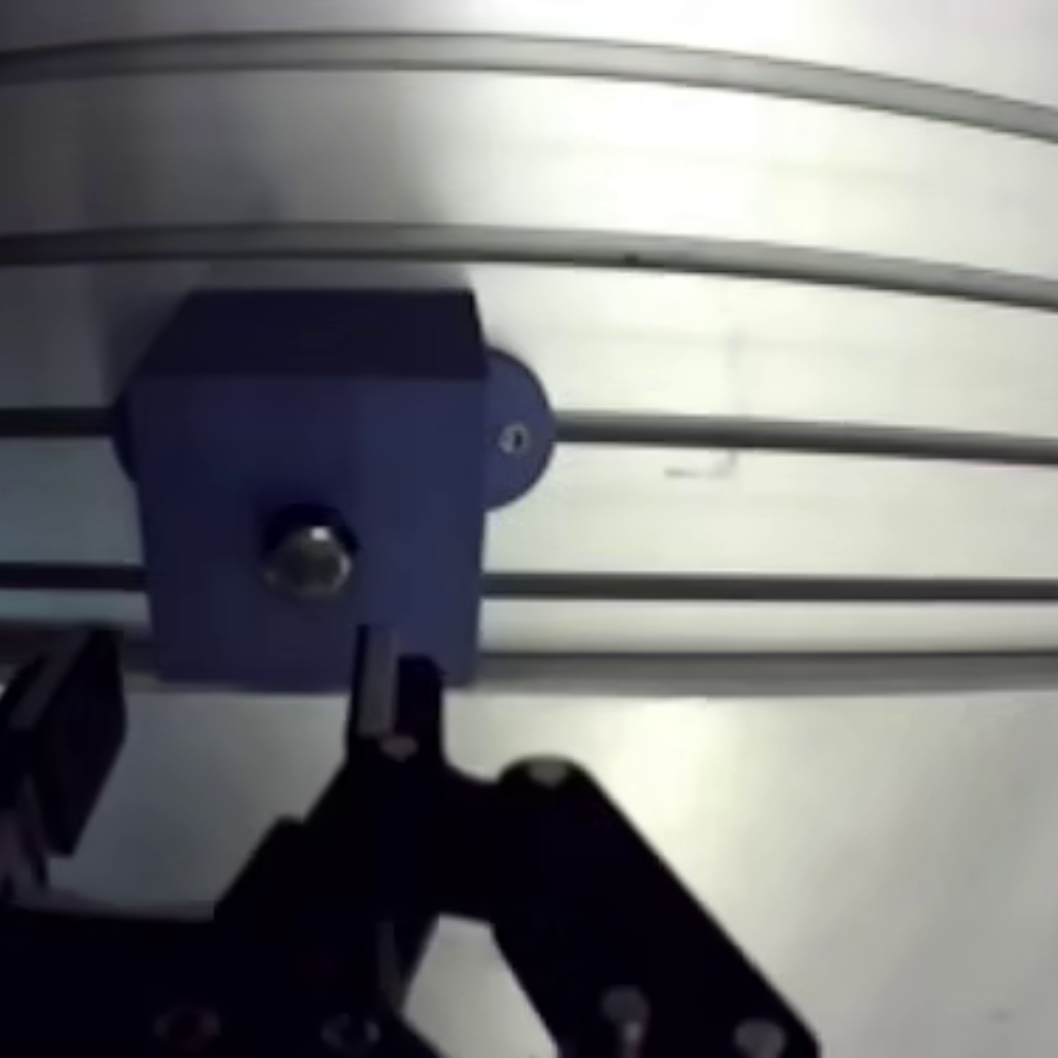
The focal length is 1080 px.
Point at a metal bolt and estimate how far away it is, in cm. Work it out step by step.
Position in the image: (310, 555)
Edges: (263, 562), (353, 562)
Span in the image = 353 - 263 = 90 px
True span ~ 1.9 cm
Depth = focal length * true span / span in the image = 1080 * 1.9 / 90 = 22.8 cm
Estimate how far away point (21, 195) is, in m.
0.256
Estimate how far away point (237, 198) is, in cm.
25.9
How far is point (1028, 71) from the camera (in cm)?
23.9
